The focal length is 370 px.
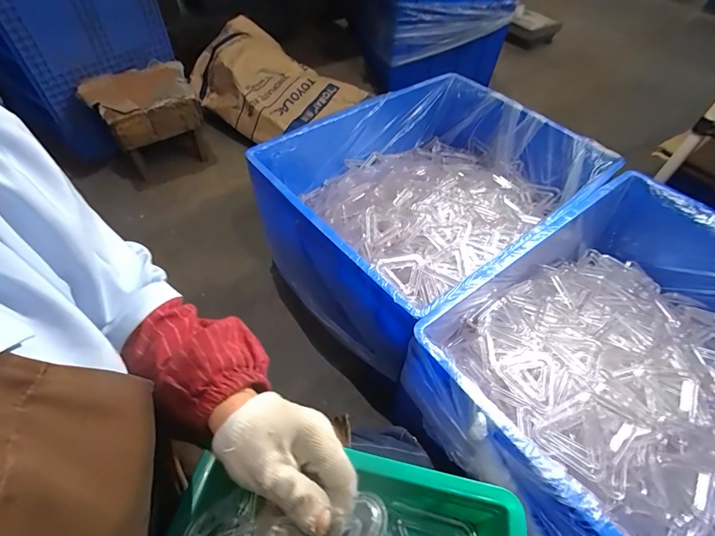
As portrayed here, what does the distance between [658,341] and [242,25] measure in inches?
76.31

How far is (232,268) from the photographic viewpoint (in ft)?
3.957

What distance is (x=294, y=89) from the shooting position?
5.307 feet

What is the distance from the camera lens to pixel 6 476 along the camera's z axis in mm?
147

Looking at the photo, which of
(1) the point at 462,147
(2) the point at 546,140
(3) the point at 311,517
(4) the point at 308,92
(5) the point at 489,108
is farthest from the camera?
(4) the point at 308,92

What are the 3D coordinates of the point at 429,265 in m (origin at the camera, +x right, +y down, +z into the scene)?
(0.145, -0.005, 0.737)

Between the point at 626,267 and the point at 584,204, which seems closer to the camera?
the point at 584,204

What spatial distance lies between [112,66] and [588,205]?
5.396 ft

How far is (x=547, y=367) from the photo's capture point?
1.985ft

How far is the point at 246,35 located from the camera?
1.639m

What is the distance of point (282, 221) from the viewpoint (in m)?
0.792

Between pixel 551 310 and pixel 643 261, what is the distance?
401mm

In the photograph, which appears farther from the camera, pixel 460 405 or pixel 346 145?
pixel 346 145

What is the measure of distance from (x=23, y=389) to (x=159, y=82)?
150.9 centimetres

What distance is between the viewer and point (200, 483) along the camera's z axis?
297mm

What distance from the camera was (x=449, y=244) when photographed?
76.7 centimetres

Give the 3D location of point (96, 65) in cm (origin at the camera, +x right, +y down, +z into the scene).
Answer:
(-95.9, -74.5, 135.3)

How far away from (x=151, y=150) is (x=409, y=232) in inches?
45.72

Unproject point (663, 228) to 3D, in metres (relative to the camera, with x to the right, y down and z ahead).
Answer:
(0.681, -0.087, 0.820)

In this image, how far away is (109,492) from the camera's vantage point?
0.186m

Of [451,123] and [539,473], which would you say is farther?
[451,123]

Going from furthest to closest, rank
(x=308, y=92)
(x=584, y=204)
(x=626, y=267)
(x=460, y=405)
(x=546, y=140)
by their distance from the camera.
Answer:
1. (x=308, y=92)
2. (x=546, y=140)
3. (x=626, y=267)
4. (x=584, y=204)
5. (x=460, y=405)

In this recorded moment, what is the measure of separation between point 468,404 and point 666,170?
0.845 m
